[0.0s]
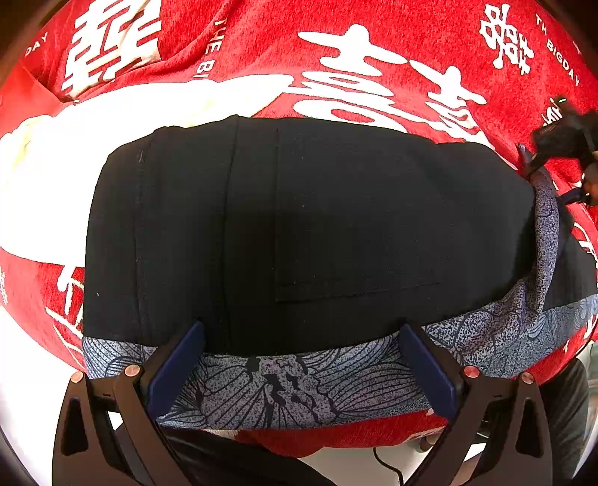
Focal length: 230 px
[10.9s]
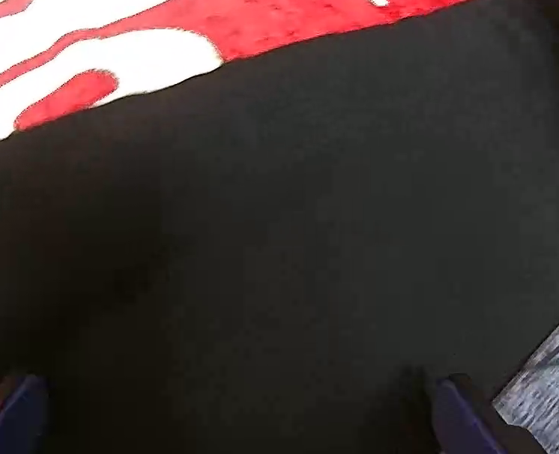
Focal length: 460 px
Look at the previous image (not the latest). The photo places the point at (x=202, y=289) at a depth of 105 millimetres.
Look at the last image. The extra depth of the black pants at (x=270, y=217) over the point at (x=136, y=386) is 21 millimetres.
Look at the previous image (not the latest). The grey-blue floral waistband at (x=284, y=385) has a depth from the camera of 96 millimetres.
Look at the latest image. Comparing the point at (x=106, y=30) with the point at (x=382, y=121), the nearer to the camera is the point at (x=382, y=121).
